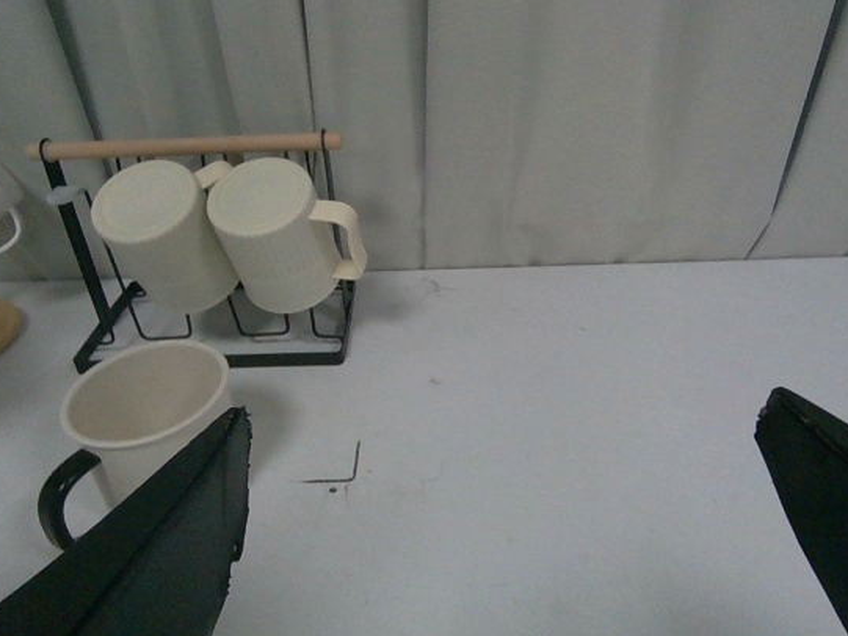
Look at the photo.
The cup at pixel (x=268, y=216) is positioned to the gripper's left.
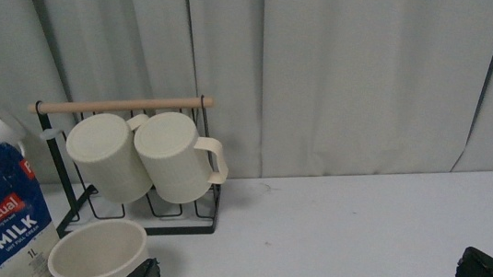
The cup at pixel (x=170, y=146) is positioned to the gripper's left.
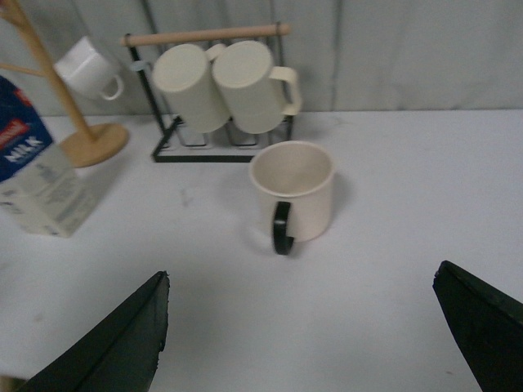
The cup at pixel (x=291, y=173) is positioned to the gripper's right.
